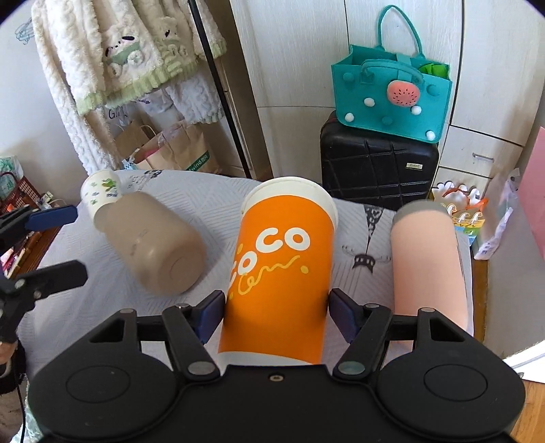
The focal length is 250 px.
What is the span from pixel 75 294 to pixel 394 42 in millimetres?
911

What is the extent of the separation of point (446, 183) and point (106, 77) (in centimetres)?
122.0

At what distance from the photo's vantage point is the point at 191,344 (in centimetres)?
6.8

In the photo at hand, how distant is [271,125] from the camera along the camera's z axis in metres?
0.91

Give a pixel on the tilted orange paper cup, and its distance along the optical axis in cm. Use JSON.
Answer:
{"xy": [279, 283], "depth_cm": 12.4}

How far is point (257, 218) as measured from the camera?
5.98 inches

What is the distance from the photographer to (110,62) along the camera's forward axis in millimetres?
446

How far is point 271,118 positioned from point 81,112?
2.186 feet

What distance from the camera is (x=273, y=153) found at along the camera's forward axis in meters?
1.03

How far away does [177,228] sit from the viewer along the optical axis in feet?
0.67

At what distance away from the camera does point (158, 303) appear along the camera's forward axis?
0.774 ft

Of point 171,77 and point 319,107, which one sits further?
point 319,107

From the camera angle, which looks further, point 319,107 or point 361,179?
point 319,107

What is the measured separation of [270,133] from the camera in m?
0.95

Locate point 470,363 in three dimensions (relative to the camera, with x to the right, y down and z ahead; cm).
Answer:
(5.5, 3.5, 4.8)

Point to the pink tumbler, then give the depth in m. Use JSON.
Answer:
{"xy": [427, 259], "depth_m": 0.160}

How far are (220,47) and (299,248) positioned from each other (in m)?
0.84

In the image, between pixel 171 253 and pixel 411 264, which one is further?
pixel 171 253

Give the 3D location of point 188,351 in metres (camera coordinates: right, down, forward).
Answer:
(-0.024, 0.032, 0.063)
